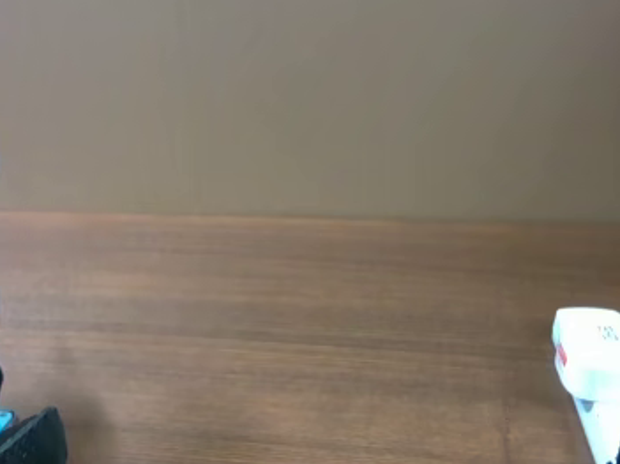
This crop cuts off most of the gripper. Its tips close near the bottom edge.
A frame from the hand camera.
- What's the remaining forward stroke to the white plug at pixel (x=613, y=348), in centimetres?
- 20.6 centimetres.
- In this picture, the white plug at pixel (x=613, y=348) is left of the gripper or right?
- Right.
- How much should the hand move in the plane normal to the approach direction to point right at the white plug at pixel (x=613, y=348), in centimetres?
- 15.8 centimetres right / 12.8 centimetres down.
